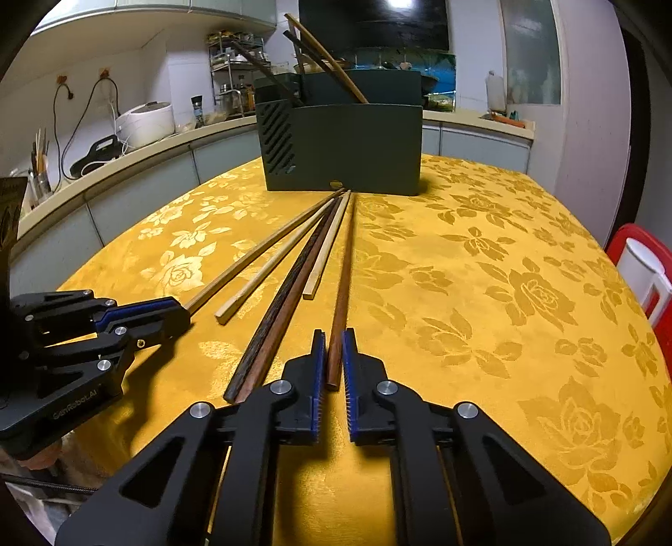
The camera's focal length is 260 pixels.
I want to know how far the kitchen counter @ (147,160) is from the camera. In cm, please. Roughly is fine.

Close to 58cm.

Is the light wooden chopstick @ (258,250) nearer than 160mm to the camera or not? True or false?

false

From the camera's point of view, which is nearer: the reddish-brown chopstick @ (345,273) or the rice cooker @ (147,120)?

The nearer one is the reddish-brown chopstick.

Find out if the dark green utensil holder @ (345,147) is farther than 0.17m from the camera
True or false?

true

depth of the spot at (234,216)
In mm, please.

280mm, roughly.

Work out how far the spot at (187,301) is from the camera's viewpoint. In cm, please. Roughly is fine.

Around 16cm.

